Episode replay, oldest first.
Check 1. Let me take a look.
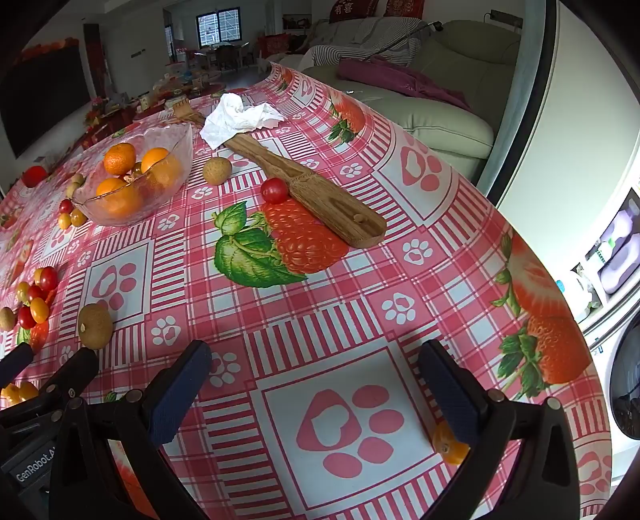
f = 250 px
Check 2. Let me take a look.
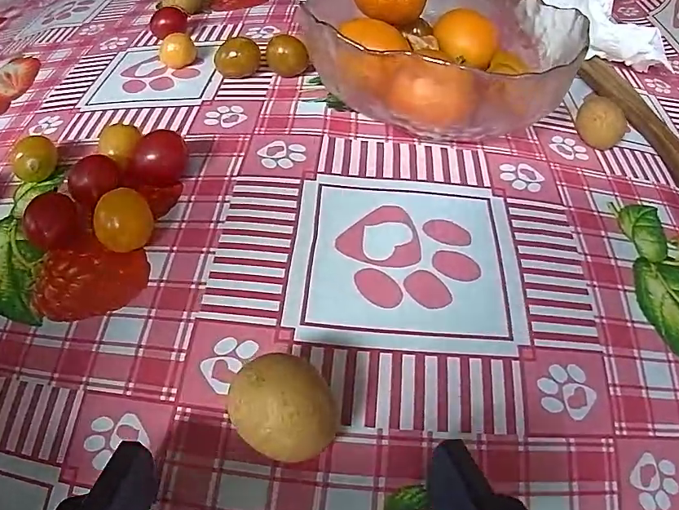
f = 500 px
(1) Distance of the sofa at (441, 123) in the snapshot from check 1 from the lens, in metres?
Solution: 0.455 meters
